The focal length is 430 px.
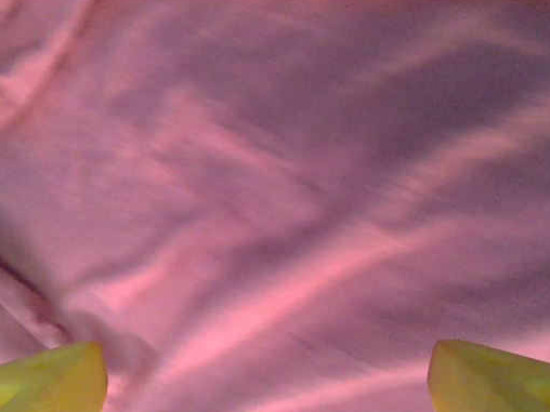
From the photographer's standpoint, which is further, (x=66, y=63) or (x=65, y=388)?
(x=66, y=63)

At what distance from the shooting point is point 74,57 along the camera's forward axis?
0.644 ft

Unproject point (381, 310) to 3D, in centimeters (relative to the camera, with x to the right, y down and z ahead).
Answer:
(4.2, 4.2, 16.9)

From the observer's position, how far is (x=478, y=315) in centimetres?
15.7

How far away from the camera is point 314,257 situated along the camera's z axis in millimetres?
174

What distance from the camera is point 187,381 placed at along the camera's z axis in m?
0.211

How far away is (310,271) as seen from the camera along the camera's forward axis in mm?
176

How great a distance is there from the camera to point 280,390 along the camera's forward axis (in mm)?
192

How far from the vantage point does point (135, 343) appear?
0.715 feet

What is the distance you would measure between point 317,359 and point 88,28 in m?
0.181

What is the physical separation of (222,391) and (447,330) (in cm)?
10.9

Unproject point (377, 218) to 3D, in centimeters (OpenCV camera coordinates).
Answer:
(3.9, 0.5, 16.2)

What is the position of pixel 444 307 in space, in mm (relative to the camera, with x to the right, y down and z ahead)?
(63, 38, 160)

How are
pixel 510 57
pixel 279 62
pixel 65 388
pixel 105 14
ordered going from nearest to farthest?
pixel 65 388 < pixel 510 57 < pixel 279 62 < pixel 105 14

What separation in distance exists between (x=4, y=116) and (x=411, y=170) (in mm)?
203

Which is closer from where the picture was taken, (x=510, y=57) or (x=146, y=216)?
(x=510, y=57)

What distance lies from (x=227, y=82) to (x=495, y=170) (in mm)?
105

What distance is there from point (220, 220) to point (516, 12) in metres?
0.131

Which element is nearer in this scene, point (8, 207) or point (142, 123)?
point (142, 123)

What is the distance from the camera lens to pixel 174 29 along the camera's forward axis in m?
0.176

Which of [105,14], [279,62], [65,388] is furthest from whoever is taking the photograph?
[105,14]

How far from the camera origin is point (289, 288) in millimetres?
181

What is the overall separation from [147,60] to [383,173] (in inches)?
4.40
